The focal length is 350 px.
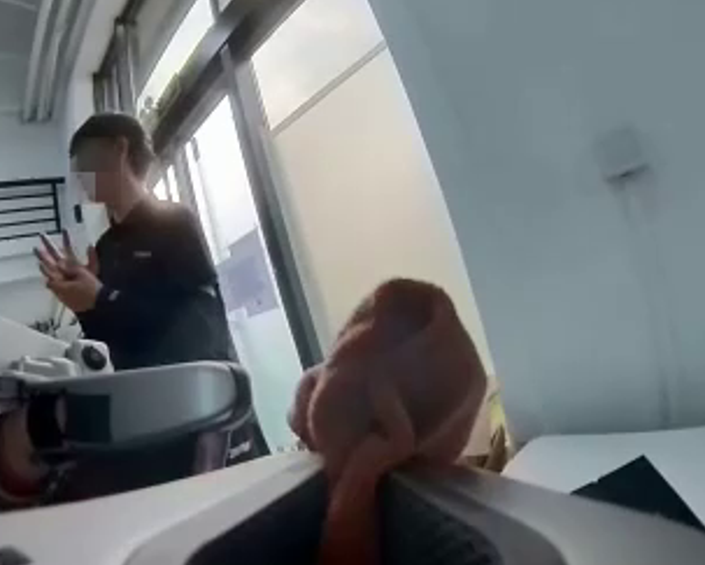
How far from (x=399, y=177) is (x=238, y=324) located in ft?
4.01

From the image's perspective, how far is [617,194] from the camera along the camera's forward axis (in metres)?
0.53

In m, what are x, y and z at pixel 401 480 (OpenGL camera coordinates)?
(0.013, -0.053, -0.086)

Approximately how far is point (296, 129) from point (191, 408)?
1490 mm

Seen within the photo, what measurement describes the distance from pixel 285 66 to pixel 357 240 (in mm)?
876

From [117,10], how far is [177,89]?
204.7 cm

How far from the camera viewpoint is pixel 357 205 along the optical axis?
1.29 metres

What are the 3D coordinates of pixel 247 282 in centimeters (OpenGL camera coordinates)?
(-53.4, 0.0, -173.9)

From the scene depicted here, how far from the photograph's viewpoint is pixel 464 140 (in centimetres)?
69.1

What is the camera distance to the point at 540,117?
0.59m

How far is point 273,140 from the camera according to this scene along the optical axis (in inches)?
59.72

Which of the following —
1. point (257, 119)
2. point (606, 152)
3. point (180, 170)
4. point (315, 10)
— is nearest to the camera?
point (606, 152)

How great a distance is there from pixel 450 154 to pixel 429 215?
1.363 feet

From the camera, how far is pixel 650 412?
537 millimetres

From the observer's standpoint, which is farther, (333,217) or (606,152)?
(333,217)

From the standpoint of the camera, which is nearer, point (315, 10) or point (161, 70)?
point (315, 10)

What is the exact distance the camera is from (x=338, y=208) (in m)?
1.35

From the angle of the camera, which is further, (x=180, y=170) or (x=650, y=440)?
(x=180, y=170)

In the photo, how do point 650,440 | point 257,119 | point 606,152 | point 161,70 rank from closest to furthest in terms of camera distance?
point 650,440
point 606,152
point 257,119
point 161,70

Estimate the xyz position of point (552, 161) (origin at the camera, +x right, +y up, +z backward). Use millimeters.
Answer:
(379, 228, -594)

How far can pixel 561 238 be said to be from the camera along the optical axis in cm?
60.9

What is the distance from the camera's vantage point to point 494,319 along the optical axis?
0.71m

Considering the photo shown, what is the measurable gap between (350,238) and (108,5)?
3485 millimetres
